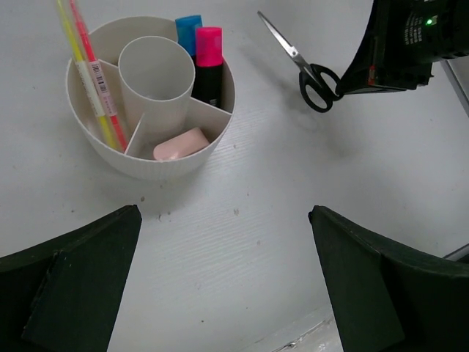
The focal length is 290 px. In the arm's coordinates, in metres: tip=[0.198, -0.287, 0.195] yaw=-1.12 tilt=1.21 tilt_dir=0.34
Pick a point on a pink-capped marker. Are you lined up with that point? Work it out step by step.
Pink-capped marker: at (209, 37)
Spot straight below the gripper: (186, 243)
Offset right in the image ≈ -0.001 m
Offset up in the image ≈ 0.173 m
Image right, in the arm's axes = (cos(yaw), sin(yaw)) = (cos(-1.12), sin(-1.12)) = (0.436, -0.900)
Image up, in the arm's axes = (-sin(yaw), cos(yaw)) = (0.900, 0.436)
Move = offset right × image right + offset up × image up = -0.001 × (0.436, -0.900) + 0.173 × (0.900, 0.436) = (0.155, 0.076) m
Target = tip + move = (0.198, -0.287) + (0.155, 0.076) = (0.353, -0.211) m
Length of the move = √(0.155² + 0.076²) = 0.173 m
Lined up (within 0.02 m)? 0.173 ≥ 0.02, so no
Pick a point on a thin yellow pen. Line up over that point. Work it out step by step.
Thin yellow pen: at (82, 65)
Spot straight below the gripper: (186, 243)
Offset right in the image ≈ -0.105 m
Offset up in the image ≈ 0.135 m
Image right, in the arm's axes = (cos(yaw), sin(yaw)) = (cos(-1.12), sin(-1.12)) = (0.436, -0.900)
Image up, in the arm's axes = (-sin(yaw), cos(yaw)) = (0.900, 0.436)
Move = offset right × image right + offset up × image up = -0.105 × (0.436, -0.900) + 0.135 × (0.900, 0.436) = (0.076, 0.153) m
Target = tip + move = (0.198, -0.287) + (0.076, 0.153) = (0.274, -0.134) m
Length of the move = √(0.076² + 0.153²) = 0.171 m
Lined up to begin with (within 0.02 m)? 0.171 ≥ 0.02, so no
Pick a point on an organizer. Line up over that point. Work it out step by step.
Organizer: at (114, 34)
Spot straight below the gripper: (186, 243)
Offset right in the image ≈ -0.086 m
Offset up in the image ≈ 0.184 m
Image right, in the arm's axes = (cos(yaw), sin(yaw)) = (cos(-1.12), sin(-1.12)) = (0.436, -0.900)
Image up, in the arm's axes = (-sin(yaw), cos(yaw)) = (0.900, 0.436)
Move = offset right × image right + offset up × image up = -0.086 × (0.436, -0.900) + 0.184 × (0.900, 0.436) = (0.128, 0.158) m
Target = tip + move = (0.198, -0.287) + (0.128, 0.158) = (0.326, -0.129) m
Length of the move = √(0.128² + 0.158²) = 0.203 m
Lined up to begin with (within 0.02 m)? 0.203 ≥ 0.02, so no
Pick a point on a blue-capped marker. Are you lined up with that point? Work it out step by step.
Blue-capped marker: at (186, 25)
Spot straight below the gripper: (186, 243)
Offset right in the image ≈ -0.022 m
Offset up in the image ≈ 0.184 m
Image right, in the arm's axes = (cos(yaw), sin(yaw)) = (cos(-1.12), sin(-1.12)) = (0.436, -0.900)
Image up, in the arm's axes = (-sin(yaw), cos(yaw)) = (0.900, 0.436)
Move = offset right × image right + offset up × image up = -0.022 × (0.436, -0.900) + 0.184 × (0.900, 0.436) = (0.156, 0.100) m
Target = tip + move = (0.198, -0.287) + (0.156, 0.100) = (0.354, -0.187) m
Length of the move = √(0.156² + 0.100²) = 0.185 m
Lined up (within 0.02 m)? 0.185 ≥ 0.02, so no
